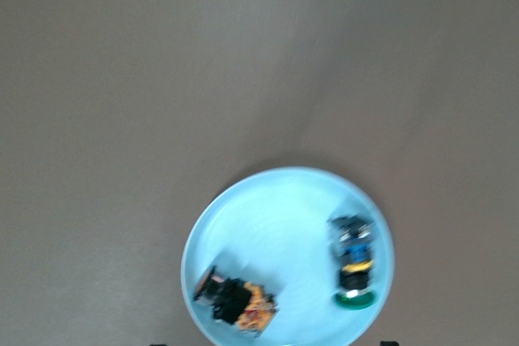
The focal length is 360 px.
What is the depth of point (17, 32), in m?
0.26
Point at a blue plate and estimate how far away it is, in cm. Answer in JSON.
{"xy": [263, 231], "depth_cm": 32.0}
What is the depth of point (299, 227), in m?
0.33
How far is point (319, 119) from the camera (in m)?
0.31
